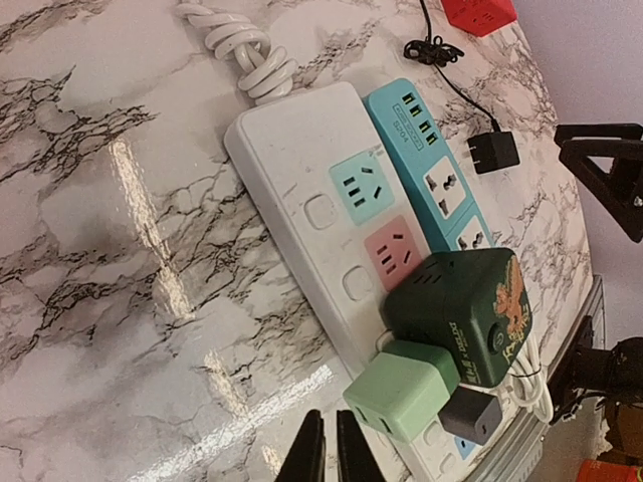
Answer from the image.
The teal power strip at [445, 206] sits 7 in from the gripper's fingertips.
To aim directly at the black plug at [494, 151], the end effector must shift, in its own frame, up.
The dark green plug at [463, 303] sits 3 in from the gripper's fingertips.
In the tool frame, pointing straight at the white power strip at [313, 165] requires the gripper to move up.
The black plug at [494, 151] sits 10 in from the gripper's fingertips.
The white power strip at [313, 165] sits 5 in from the gripper's fingertips.
